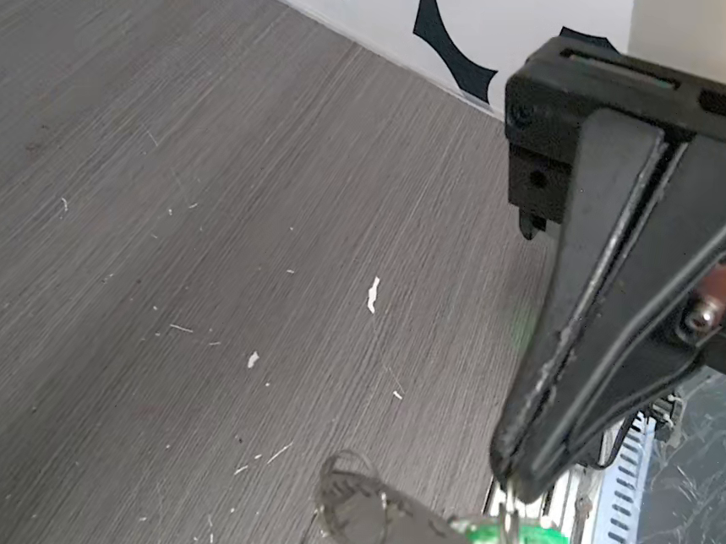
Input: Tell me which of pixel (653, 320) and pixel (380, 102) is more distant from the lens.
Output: I'd go with pixel (380, 102).
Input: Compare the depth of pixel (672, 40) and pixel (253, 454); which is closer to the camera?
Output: Pixel (672, 40) is the nearer one.
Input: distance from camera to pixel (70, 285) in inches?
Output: I'd say 19.2 inches.
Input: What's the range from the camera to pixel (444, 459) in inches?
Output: Somewhere near 17.5 inches.
